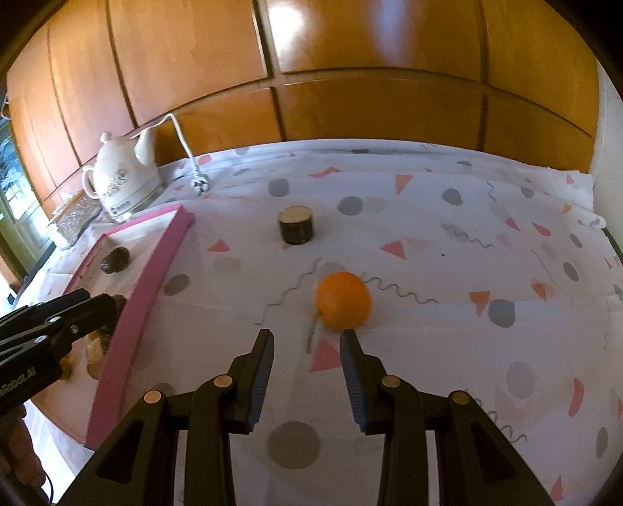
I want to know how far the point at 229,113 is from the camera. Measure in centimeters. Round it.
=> 37 centimetres
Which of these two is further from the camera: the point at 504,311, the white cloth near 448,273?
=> The white cloth near 448,273
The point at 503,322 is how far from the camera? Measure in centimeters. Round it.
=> 14 centimetres
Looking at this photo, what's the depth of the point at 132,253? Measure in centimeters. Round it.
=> 27 centimetres
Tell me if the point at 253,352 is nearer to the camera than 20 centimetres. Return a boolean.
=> True
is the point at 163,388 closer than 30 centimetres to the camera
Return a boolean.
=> True
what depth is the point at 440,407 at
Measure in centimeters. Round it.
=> 7 centimetres
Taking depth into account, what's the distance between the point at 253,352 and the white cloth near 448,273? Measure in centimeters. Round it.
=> 18 centimetres
